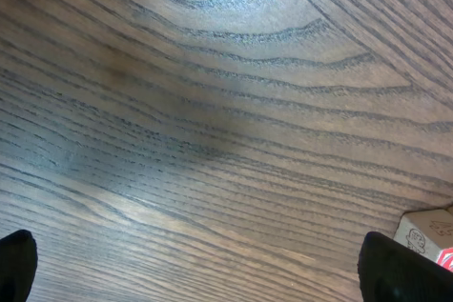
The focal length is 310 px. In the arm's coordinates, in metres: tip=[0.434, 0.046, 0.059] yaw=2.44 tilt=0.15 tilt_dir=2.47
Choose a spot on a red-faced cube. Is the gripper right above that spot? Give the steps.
Red-faced cube: at (432, 232)
Going straight down, the gripper lands at: (171, 148)
Error right in the picture ≈ 0.153 m
Error up in the picture ≈ -0.057 m
Picture right, in the arm's axes = (cos(yaw), sin(yaw)) = (cos(2.44), sin(2.44)) = (-0.764, 0.645)
Picture up, in the arm's axes = (-sin(yaw), cos(yaw)) = (-0.645, -0.764)
Move = error right * picture right + error up * picture up = 0.153 * (-0.764, 0.645) + (-0.057) * (-0.645, -0.764) = (-0.080, 0.142) m
Target = tip + move = (0.434, 0.046) + (-0.080, 0.142) = (0.354, 0.188) m
Distance to move = sqrt((-0.080)^2 + 0.142^2) = 0.163 m
Lined up (within 0.02 m)? 0.163 >= 0.02, so no
